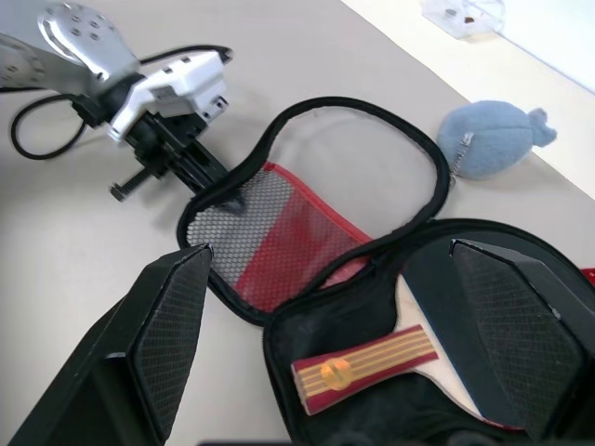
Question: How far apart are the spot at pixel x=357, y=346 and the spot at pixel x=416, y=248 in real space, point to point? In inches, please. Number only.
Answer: 4.2

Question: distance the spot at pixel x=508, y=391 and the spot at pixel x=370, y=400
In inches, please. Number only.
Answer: 7.1

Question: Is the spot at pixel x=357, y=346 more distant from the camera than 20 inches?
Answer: no

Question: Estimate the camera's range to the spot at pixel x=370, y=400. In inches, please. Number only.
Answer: 9.5

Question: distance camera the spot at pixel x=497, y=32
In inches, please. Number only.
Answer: 24.5

